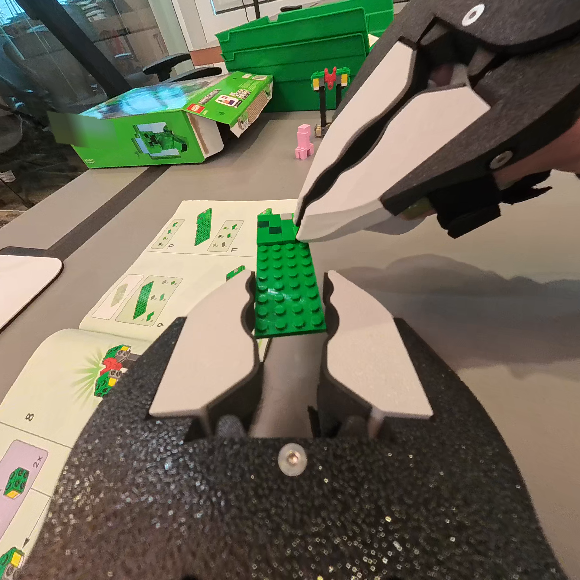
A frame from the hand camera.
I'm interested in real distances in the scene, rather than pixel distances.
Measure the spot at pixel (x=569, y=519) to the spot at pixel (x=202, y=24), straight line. Approximately 488.6 cm.
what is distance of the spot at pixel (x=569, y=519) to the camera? I'd estimate 10.7 cm.
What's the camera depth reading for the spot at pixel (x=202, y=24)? Estimated at 318.6 cm.
